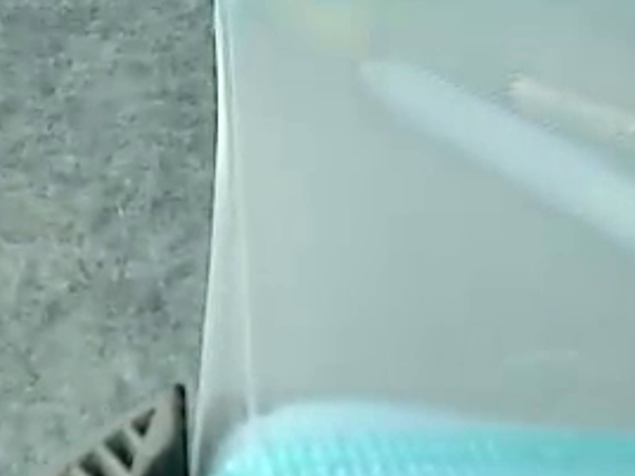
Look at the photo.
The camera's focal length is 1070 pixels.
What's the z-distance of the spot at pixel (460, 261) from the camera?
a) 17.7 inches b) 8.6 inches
b) 8.6 inches
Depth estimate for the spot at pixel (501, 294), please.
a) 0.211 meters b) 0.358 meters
a) 0.211 meters
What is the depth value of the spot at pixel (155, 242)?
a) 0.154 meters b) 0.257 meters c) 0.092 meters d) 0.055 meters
b) 0.257 meters
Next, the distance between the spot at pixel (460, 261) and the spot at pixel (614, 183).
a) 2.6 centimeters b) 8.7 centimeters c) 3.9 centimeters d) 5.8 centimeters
c) 3.9 centimeters
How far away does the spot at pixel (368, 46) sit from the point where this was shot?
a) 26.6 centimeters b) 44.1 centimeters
a) 26.6 centimeters
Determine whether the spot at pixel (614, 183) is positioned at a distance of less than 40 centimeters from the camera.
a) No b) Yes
b) Yes
